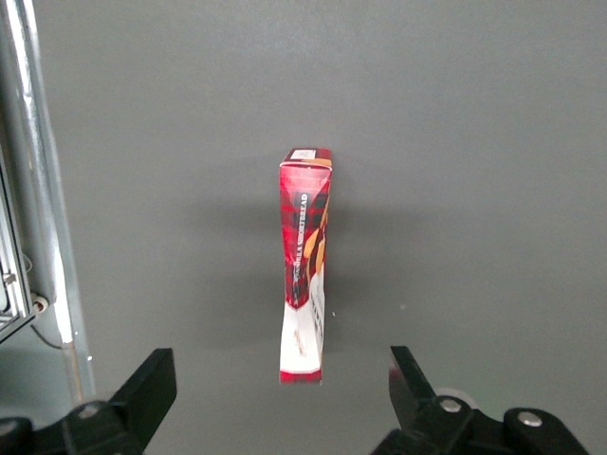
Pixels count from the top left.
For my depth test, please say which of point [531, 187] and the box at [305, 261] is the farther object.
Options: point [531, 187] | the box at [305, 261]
point [531, 187]
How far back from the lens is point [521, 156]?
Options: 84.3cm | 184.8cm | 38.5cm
38.5cm
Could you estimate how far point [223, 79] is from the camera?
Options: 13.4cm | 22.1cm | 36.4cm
36.4cm
